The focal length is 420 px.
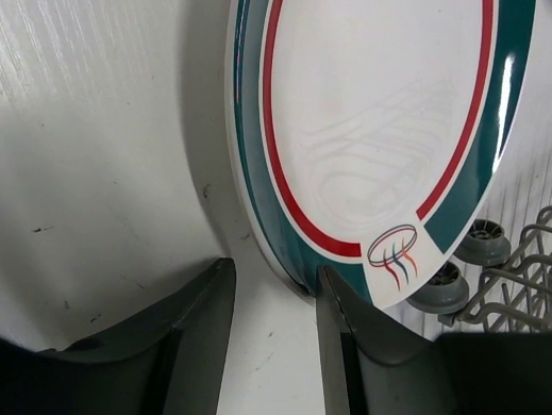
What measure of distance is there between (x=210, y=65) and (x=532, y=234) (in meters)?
0.249

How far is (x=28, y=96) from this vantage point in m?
0.097

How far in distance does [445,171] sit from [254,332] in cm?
13.0

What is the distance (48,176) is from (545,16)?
1.068ft

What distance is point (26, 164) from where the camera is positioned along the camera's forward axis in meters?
0.100

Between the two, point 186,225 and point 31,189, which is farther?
point 186,225

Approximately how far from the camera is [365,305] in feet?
0.322

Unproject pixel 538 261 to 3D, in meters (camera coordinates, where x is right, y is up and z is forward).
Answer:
(0.151, -0.031, 0.233)

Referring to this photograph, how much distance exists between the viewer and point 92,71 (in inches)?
4.13

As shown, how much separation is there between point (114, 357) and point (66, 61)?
73mm

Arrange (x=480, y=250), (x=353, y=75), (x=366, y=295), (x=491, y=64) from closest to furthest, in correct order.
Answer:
(x=353, y=75) < (x=366, y=295) < (x=491, y=64) < (x=480, y=250)

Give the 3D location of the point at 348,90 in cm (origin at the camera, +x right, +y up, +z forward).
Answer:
(2.8, 4.6, 16.5)

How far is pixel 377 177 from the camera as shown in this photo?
188mm

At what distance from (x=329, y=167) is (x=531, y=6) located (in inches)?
5.76

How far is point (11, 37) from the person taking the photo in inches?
3.64

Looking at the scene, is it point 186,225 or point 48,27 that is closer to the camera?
point 48,27

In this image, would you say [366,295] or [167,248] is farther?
[366,295]

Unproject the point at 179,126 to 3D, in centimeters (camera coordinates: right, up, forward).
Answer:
(-2.8, 2.4, 12.5)

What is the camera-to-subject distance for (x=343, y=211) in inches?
7.00

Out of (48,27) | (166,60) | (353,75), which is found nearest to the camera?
(48,27)

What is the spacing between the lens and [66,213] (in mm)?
109

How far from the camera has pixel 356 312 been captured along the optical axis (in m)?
0.094

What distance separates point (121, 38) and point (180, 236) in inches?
2.33
